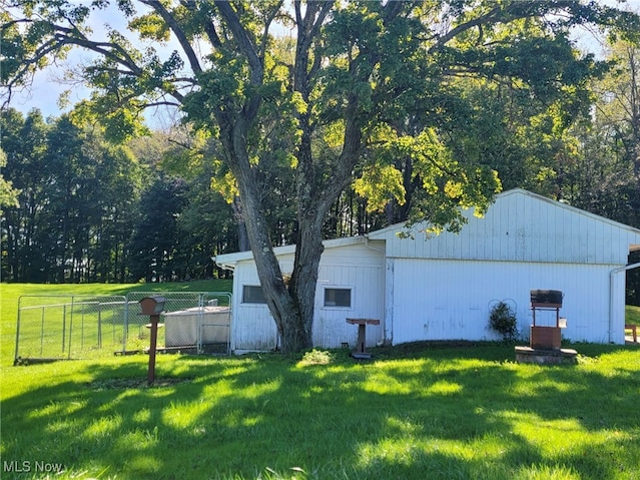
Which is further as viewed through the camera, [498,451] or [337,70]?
[337,70]

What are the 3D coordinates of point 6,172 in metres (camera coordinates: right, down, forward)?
(-24.60, -5.26, 39.15)

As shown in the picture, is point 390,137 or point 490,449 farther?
point 390,137

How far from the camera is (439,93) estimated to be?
9.89m

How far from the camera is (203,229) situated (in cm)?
3294

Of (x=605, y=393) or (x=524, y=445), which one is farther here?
(x=605, y=393)

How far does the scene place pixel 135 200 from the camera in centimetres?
4101

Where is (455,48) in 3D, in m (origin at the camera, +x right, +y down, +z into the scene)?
(2.87, -4.06, 10.57)

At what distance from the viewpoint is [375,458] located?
354 cm

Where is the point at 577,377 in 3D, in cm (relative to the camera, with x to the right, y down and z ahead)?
(388, 207, 750)

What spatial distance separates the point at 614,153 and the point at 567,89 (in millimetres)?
20735

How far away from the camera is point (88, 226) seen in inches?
1617

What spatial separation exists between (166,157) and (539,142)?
1454cm

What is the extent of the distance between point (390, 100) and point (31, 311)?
62.1 ft

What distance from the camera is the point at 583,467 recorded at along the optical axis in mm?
3412

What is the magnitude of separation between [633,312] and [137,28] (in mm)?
26136

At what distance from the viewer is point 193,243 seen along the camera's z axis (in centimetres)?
3760

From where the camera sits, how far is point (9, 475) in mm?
3490

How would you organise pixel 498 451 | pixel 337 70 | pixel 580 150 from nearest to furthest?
1. pixel 498 451
2. pixel 337 70
3. pixel 580 150

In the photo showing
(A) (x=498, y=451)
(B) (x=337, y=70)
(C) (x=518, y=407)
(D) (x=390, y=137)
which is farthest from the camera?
(D) (x=390, y=137)

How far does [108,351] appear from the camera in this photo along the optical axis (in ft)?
40.2

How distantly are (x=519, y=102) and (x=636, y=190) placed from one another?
23027mm

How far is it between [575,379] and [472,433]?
383cm
